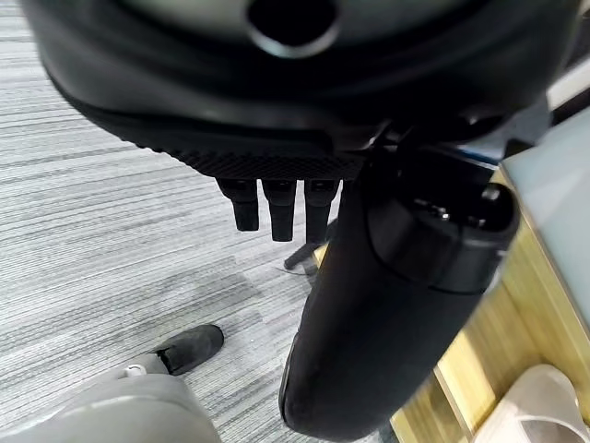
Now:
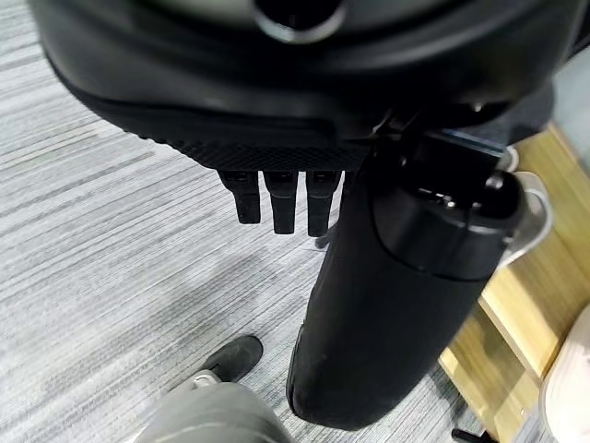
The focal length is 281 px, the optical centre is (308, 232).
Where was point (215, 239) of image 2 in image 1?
[183, 239]
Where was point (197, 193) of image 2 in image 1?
[178, 192]
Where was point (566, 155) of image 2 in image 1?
[522, 220]
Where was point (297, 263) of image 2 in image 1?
[262, 279]
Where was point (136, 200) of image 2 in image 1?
[114, 185]
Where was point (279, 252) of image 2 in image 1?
[246, 265]
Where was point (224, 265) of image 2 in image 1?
[186, 266]
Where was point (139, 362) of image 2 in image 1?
[69, 347]
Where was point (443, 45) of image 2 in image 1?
on the gripper
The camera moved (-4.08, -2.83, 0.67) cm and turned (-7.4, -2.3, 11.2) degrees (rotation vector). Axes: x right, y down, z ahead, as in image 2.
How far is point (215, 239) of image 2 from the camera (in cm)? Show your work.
Same point in image 1: (183, 239)
Lens distortion: small
With the camera's turn undone = (183, 239) rotated by (7.4, 2.3, -11.2) degrees = (196, 226)
Shift in x = 196 - 215 = -19 px
Pixels from centre = 196 - 308 = -112 px
Depth = (focal length * move right - pixels from centre * move ahead) / shift = (281 * (-4.08) - (-112) * 0.67) / (-19) = (-1146.48 - (-75.04)) / (-19) = -1071.44 / (-19) = 56.4 cm
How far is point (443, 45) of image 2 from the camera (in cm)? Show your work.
Same point in image 1: it moves with the camera, so can't triangulate
Depth by eye ~ 4.1 cm
